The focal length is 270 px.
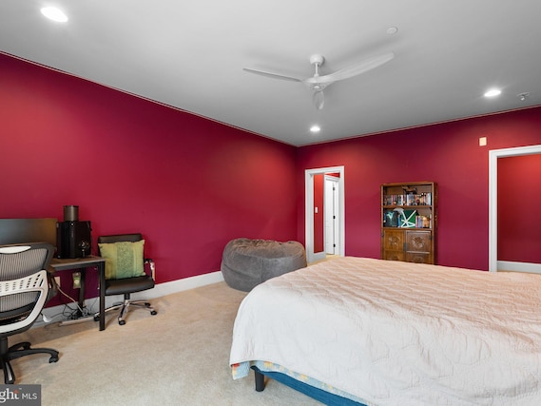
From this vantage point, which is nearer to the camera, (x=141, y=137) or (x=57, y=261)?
(x=57, y=261)

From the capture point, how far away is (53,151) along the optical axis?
3.12 m

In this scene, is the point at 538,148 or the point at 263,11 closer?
the point at 263,11

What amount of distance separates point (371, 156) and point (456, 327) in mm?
4524

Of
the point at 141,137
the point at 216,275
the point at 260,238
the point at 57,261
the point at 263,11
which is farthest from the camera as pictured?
the point at 260,238

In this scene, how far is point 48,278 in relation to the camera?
7.83 feet

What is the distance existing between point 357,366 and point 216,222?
369 cm

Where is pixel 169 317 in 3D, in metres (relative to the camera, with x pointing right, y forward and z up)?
(-1.18, 3.22, -1.34)

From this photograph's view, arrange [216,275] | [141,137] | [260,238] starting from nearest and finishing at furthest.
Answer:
[141,137], [216,275], [260,238]

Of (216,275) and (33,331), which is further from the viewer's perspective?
(216,275)

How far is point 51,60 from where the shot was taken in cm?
291

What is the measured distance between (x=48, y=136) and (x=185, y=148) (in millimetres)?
1687

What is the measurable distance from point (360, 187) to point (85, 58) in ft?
15.5

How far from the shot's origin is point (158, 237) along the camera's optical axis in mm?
4004

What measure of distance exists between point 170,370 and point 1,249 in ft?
4.92

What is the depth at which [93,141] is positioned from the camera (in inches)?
134

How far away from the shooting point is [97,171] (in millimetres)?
3450

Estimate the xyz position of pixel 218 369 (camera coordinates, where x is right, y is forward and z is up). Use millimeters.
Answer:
(-411, 2162, -1318)

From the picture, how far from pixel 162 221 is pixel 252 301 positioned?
2.69m

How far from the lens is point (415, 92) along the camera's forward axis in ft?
11.4

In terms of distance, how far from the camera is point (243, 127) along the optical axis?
16.9 ft

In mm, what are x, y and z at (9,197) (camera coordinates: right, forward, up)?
(-2647, 2843, 58)

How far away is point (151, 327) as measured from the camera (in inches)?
116
